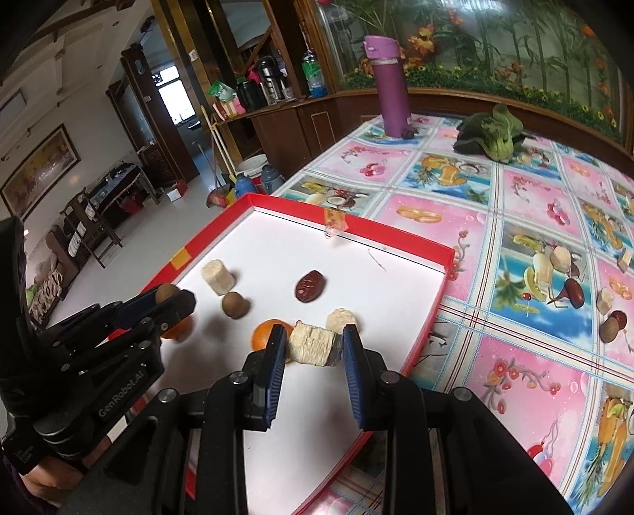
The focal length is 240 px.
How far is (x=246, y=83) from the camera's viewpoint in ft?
3.958

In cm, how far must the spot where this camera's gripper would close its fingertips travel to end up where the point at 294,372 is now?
5.4

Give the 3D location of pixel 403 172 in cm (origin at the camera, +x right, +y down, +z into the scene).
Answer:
(13.0, -13.8, 31.9)

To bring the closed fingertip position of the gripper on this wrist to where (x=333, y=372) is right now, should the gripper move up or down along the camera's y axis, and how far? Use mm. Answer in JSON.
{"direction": "down", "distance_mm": 35}

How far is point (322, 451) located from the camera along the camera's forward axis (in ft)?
0.401

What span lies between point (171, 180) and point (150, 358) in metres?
4.008

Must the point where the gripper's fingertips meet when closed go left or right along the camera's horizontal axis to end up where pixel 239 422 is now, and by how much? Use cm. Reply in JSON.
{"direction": "left", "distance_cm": 2.4}

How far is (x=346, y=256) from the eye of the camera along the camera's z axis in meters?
0.228

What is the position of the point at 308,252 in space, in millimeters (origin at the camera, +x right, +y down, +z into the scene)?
(-6, -16, 243)

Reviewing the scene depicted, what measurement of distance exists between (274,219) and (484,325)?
25.2 centimetres

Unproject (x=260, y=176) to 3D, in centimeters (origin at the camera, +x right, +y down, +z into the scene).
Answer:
(-36.0, -61.8, 154.6)

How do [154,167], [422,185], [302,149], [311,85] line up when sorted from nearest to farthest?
[422,185] < [311,85] < [302,149] < [154,167]

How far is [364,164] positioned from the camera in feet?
1.196

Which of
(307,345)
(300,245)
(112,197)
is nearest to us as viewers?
(307,345)

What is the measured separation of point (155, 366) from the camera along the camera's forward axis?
0.286 feet

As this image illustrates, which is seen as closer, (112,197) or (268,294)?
(268,294)

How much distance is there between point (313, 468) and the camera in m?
0.115

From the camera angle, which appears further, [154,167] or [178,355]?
[154,167]

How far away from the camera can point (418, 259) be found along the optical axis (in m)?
0.200

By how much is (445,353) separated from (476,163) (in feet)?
1.045

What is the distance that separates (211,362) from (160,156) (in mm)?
3921

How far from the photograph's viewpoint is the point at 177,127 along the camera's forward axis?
11.078 ft

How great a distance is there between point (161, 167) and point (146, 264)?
2.155 meters

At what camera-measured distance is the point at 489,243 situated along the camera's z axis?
7.78 inches

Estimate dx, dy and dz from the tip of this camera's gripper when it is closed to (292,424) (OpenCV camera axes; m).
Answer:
(-0.016, 0.067, 0.009)

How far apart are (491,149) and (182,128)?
470.8cm
